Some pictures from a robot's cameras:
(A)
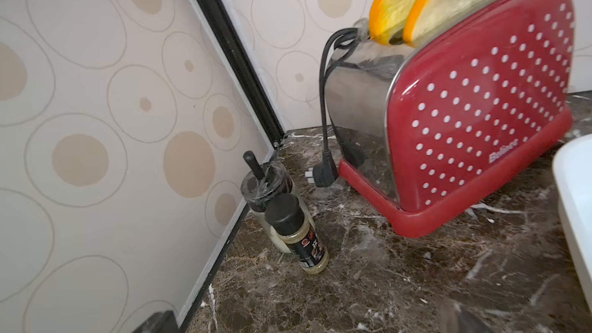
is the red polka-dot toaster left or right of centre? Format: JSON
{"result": "right"}
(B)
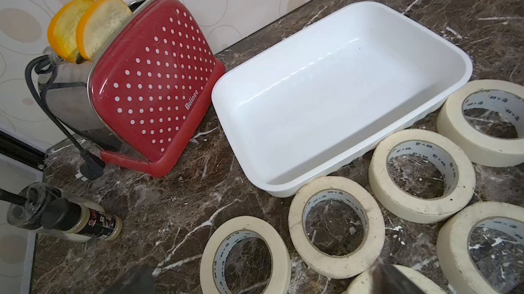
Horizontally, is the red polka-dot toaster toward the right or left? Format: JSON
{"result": "left"}
